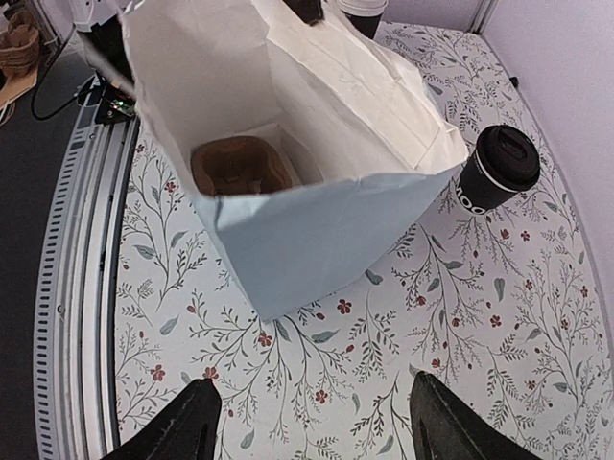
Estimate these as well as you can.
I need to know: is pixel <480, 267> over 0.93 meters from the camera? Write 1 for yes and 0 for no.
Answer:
0
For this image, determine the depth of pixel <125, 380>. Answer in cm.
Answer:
Roughly 31.0 centimeters.
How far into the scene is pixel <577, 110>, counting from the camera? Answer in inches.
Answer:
Roughly 16.5 inches.
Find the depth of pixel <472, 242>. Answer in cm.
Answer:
Roughly 39.9 centimeters.
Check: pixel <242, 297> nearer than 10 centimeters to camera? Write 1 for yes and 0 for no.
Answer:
0
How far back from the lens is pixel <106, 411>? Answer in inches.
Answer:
Roughly 11.5 inches.
